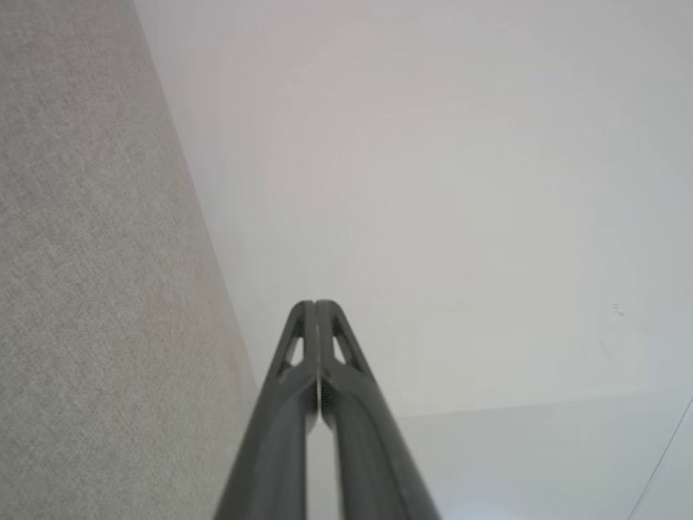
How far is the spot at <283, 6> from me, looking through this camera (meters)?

About 0.453 meters

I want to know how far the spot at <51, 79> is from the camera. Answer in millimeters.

About 196 millimeters

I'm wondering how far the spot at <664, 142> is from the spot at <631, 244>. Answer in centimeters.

About 14.6 centimeters

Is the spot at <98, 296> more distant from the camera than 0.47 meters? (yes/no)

No

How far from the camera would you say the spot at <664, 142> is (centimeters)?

About 49.8 centimeters

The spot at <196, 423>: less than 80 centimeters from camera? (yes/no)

Yes

